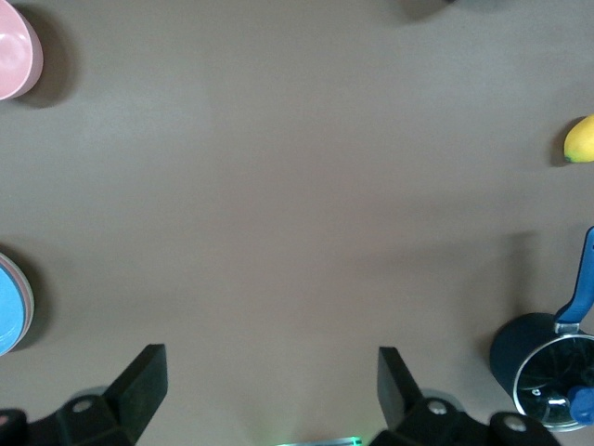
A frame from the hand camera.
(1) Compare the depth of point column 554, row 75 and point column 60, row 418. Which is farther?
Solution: I think point column 554, row 75.
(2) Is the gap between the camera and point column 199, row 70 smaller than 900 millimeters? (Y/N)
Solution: Y
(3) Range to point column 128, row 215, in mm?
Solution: Its depth is about 561 millimeters.
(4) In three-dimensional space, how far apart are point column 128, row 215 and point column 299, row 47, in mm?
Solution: The distance is about 362 millimeters.
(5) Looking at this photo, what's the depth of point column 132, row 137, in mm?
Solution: Its depth is about 536 millimeters.
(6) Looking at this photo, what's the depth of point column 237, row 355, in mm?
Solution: Somewhere near 616 millimeters.
